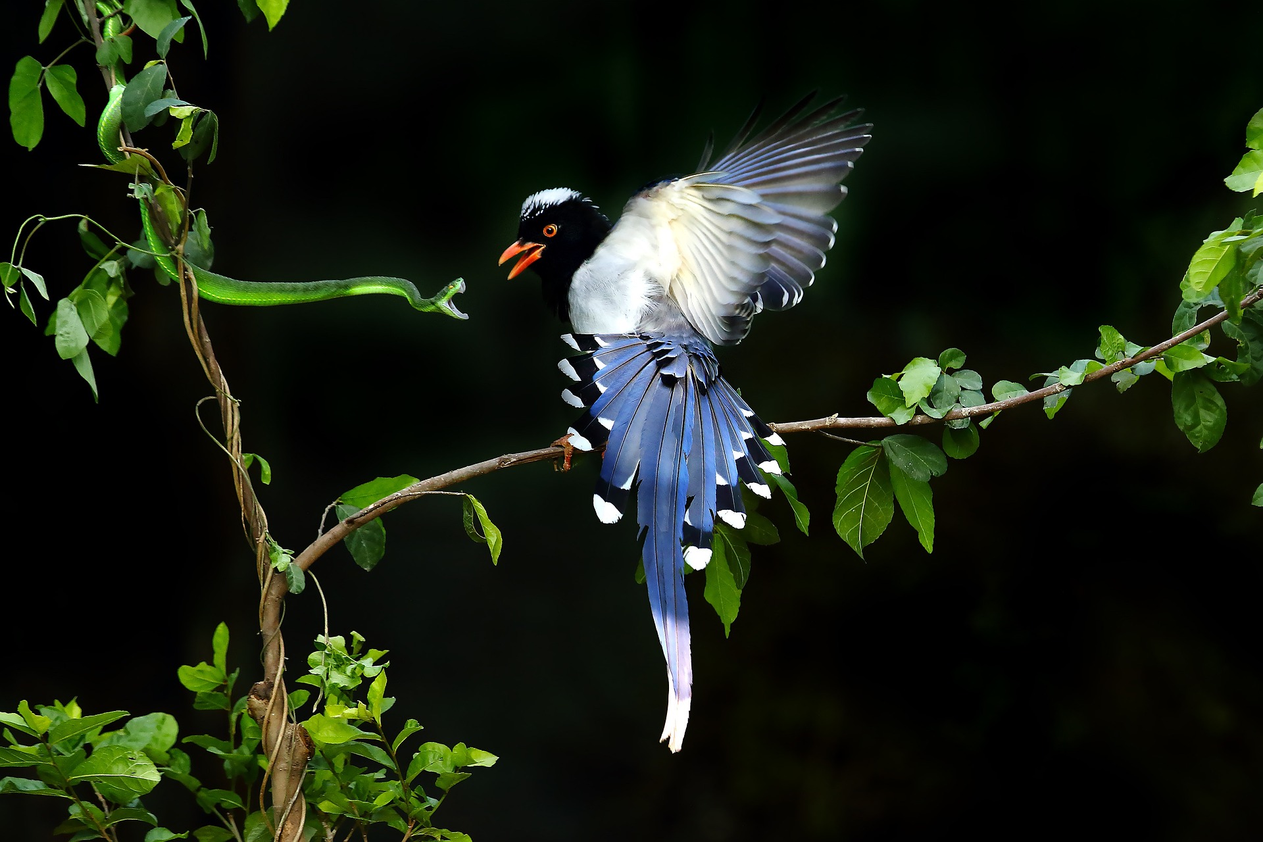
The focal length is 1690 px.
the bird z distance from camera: 3.7 ft
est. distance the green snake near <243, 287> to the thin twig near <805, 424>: 1.1 ft
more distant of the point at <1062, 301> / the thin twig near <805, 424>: the point at <1062, 301>
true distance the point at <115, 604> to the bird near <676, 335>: 2.0 ft
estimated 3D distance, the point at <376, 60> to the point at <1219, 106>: 2.5 ft
